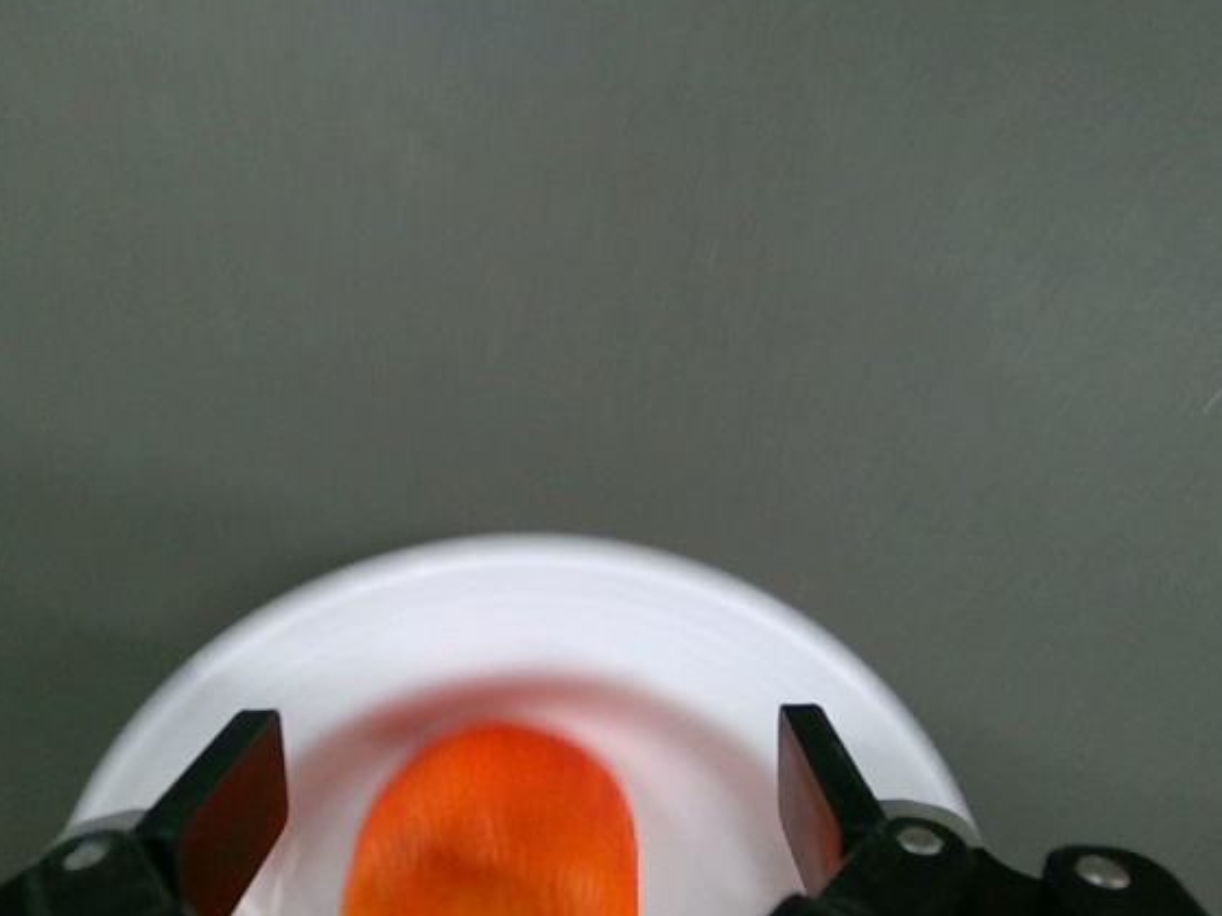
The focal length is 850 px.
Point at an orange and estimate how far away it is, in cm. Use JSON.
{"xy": [497, 847], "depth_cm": 16.3}
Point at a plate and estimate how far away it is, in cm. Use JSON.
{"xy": [617, 646], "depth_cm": 19.0}
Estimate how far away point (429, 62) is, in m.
0.208
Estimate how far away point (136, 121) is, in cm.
20.7
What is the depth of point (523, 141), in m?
0.210
